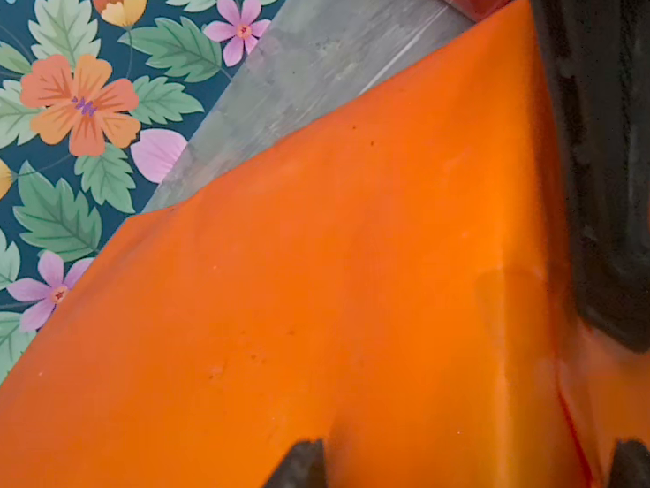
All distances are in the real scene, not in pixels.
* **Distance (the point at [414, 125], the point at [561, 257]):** 0.047 meters
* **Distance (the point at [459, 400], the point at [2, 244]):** 0.501 meters
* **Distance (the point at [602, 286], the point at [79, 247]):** 0.504 meters
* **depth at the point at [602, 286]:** 0.098 meters
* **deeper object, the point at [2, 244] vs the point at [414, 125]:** the point at [2, 244]
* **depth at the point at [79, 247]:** 0.544 meters
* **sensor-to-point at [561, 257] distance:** 0.100 meters
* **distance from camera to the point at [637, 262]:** 0.092 meters
